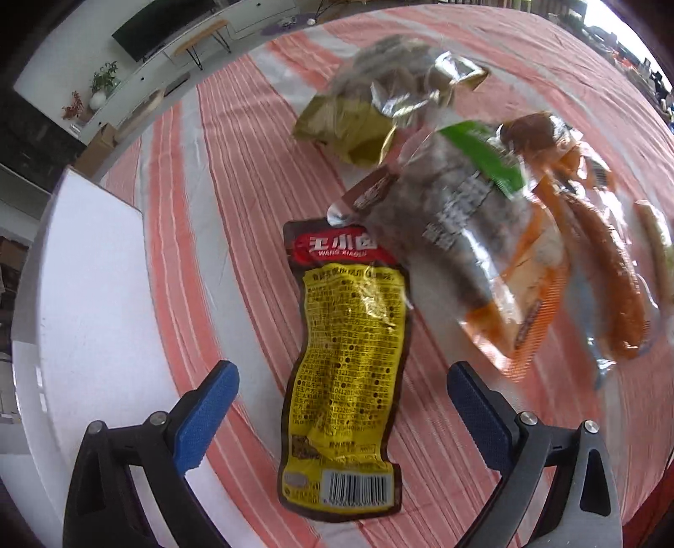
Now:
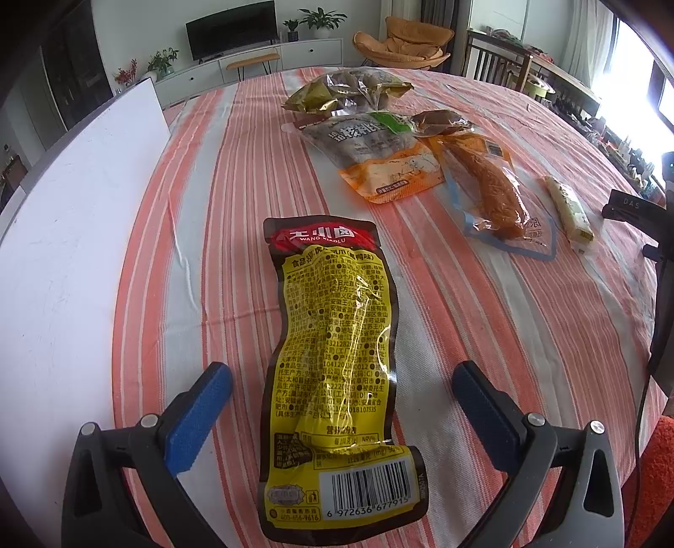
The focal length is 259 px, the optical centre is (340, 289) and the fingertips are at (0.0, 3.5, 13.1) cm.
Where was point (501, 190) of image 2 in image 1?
[631, 300]
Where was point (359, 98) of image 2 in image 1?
[422, 107]
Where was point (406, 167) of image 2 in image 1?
[535, 270]
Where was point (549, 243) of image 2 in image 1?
[652, 336]
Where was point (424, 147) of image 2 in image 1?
[544, 211]
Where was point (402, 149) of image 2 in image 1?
[524, 230]
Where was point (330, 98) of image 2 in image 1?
[386, 130]
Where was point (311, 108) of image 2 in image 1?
[362, 158]
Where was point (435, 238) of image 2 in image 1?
[565, 387]
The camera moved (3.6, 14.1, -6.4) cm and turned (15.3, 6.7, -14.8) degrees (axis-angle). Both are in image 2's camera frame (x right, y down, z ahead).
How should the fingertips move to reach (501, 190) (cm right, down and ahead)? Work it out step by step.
In image 1: (631, 300)
Lens distortion: too large to triangulate
Estimated depth ≈ 15.1 cm
Right of the camera ≈ 11.6 cm
Down from the camera ≈ -7.2 cm
From the fingertips = (right, down, depth) - fingertips = (11.6, -7.2, 15.1) - (0.0, 3.5, 13.1) = (11.6, -10.7, 2.0) cm
Between the fingers? no
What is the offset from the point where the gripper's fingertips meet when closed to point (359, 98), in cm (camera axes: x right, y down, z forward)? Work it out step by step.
In image 1: (422, 107)
Lens distortion: too large to triangulate
Estimated depth ≈ 21.4 cm
Right of the camera ≈ 1.9 cm
Down from the camera ≈ -19.7 cm
From the fingertips = (right, down, depth) - fingertips = (1.9, -19.7, 21.4) - (0.0, 3.5, 13.1) = (1.9, -23.2, 8.3) cm
Between the fingers? no
